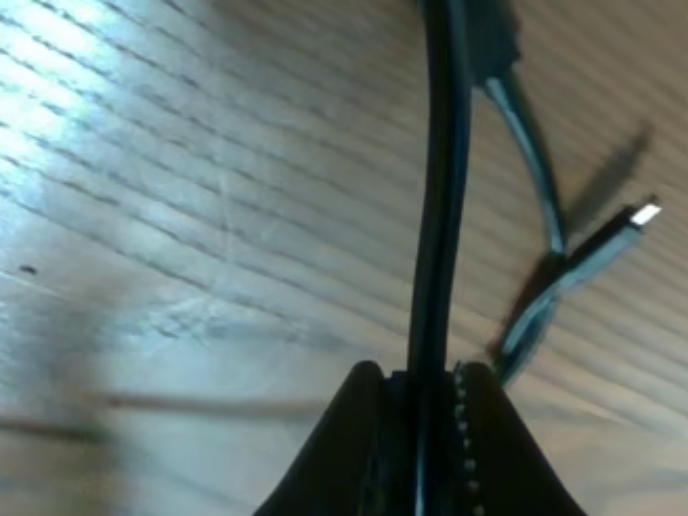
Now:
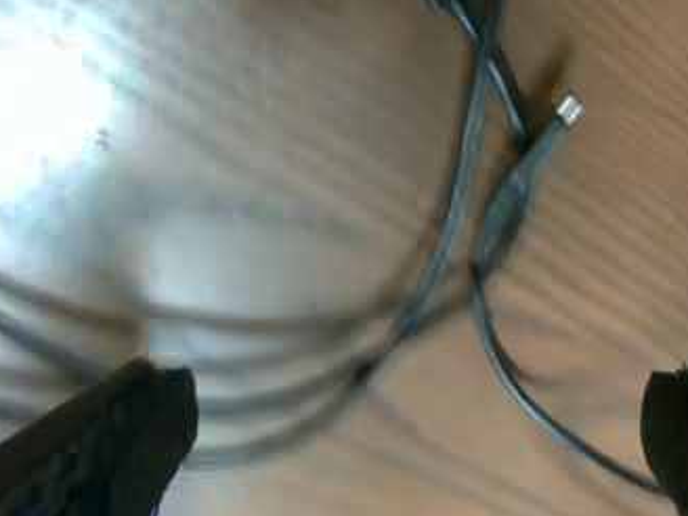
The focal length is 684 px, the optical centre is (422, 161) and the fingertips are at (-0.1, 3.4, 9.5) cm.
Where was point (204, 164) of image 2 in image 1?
[159, 286]
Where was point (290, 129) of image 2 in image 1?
[265, 242]
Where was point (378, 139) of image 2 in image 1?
[378, 249]
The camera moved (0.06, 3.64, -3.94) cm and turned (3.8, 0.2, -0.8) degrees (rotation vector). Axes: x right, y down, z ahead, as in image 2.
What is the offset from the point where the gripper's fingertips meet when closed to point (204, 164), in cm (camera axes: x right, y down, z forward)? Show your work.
Same point in image 1: (159, 286)
Lens distortion: small
Corrected for the turn = (159, 286) rotated by (-3.8, -0.2, 0.8) degrees = (150, 330)
Disparity in y = 330 - 164 = 166 px
Pixels from centre = 330 - 161 = 169 px
Depth = (focal length · move down - pixels from centre · move ahead) / disparity = (684 · 3.64 - 169 · (-3.94)) / 166 = (2489.76 - (-665.86)) / 166 = 3155.62 / 166 = 19.0 cm
Right of the camera = (x - centre x) · depth / focal length = (204 - 422) · 19.0 / 684 = -6.1 cm
Down from the camera = (y - centre y) · depth / focal length = (164 - 161) · 19.0 / 684 = 0.1 cm
Offset = (right, down, depth) - fingertips = (-6.1, 0.1, 19.0) - (-0.1, 3.4, 9.5) = (-6.0, -3.3, 9.5) cm
Is that point where the fingertips would close? no
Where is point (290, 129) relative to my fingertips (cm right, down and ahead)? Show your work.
Same point in image 1: (265, 242)
Lens distortion: small
Corrected for the turn = (265, 242) rotated by (-3.8, -0.2, 0.8) degrees = (259, 286)
Disparity in y = 286 - 129 = 157 px
Pixels from centre = 286 - 161 = 125 px
Depth = (focal length · move down - pixels from centre · move ahead) / disparity = (684 · 3.64 - 125 · (-3.94)) / 157 = (2489.76 - (-492.5)) / 157 = 2982.26 / 157 = 19.0 cm
Right of the camera = (x - centre x) · depth / focal length = (290 - 422) · 19.0 / 684 = -3.7 cm
Down from the camera = (y - centre y) · depth / focal length = (129 - 161) · 19.0 / 684 = -0.9 cm
Offset = (right, down, depth) - fingertips = (-3.7, -0.9, 19.0) - (-0.1, 3.4, 9.5) = (-3.6, -4.3, 9.5) cm
Is that point where the fingertips would close? no
